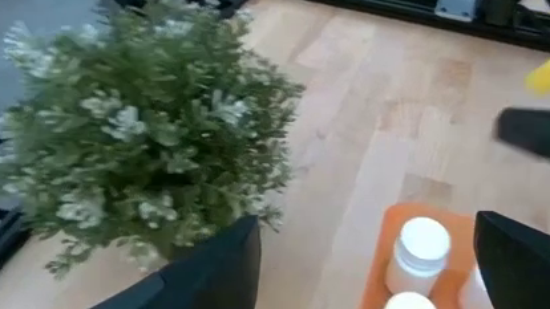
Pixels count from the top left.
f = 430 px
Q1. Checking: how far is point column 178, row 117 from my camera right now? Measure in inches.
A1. Somewhere near 9.9 inches.

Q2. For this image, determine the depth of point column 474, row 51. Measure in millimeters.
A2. Its depth is about 563 millimeters.

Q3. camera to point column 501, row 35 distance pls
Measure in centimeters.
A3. I'd estimate 56.6 centimeters.

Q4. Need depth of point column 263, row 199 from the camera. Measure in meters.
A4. 0.263 meters, roughly.

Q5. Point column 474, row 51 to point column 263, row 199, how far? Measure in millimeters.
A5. It's about 445 millimeters.

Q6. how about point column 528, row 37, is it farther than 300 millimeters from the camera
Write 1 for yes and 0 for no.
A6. 1

